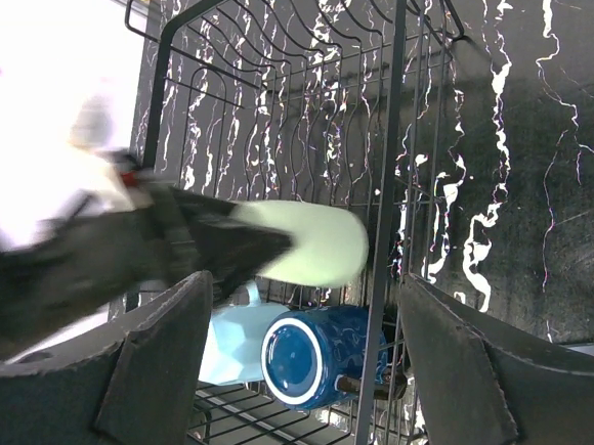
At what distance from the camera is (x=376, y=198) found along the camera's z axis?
42.8 cm

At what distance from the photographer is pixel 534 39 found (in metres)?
0.342

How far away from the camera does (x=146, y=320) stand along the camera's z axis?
0.097 meters

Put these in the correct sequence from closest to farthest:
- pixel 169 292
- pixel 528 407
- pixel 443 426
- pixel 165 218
pixel 528 407
pixel 443 426
pixel 169 292
pixel 165 218

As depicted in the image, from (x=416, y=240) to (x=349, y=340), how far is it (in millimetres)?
121

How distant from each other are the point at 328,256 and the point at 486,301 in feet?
0.473

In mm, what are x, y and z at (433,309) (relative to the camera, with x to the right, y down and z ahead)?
(37, 23, 106)

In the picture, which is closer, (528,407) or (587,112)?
(528,407)

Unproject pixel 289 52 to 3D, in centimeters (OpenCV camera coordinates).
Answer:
(-1.0, -23.1, 54.7)

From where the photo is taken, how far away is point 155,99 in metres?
0.460

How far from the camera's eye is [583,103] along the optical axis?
0.311 m

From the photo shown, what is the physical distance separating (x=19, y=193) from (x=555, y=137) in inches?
32.25

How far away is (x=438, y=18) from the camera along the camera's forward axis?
40.6 cm

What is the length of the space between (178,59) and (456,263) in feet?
2.053

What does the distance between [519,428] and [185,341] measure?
0.087m

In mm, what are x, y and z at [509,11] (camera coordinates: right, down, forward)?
(193, -192, 359)

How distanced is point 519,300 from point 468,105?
0.183 meters

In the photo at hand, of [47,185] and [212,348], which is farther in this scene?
[47,185]

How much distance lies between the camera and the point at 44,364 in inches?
2.62

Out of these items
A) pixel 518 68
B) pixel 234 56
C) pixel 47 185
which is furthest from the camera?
pixel 47 185

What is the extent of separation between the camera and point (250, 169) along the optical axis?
57.1cm

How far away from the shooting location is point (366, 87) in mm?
455

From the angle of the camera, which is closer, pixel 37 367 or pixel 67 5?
pixel 37 367
